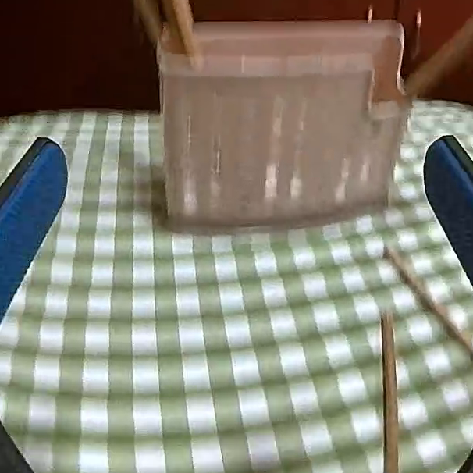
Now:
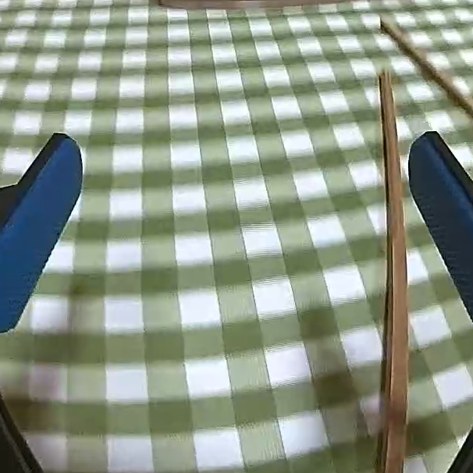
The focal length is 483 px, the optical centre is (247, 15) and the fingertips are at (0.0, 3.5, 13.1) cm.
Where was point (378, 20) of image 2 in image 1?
[382, 244]
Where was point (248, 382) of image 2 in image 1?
out of view
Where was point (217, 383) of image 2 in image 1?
out of view
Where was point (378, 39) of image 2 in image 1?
[380, 269]
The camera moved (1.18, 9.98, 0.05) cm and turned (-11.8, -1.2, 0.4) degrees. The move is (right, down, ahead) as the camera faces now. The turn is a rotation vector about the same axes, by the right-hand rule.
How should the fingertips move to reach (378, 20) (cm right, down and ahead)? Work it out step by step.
Same point in image 1: (382, 244)
Lens distortion: too large to triangulate
Estimated depth ≈ 35.6 cm
Right of the camera ≈ 9.9 cm
Down from the camera ≈ 0.4 cm
Offset = (right, down, depth) - fingertips = (9.9, 0.4, 35.6) - (0.0, 3.5, 13.1) = (9.9, -3.1, 22.5) cm
If I closed now, would that point be between the fingertips? no
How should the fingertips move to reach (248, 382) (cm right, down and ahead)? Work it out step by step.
Same point in image 1: out of view, so can't triangulate
Estimated depth ≈ 13.1 cm
Right of the camera ≈ 0.0 cm
Down from the camera ≈ 12.7 cm
Offset = (right, down, depth) - fingertips = (0.0, 12.7, 13.1) - (0.0, 3.5, 13.1) = (0.0, 9.2, 0.0) cm
If I closed now, would that point be between the fingertips? no
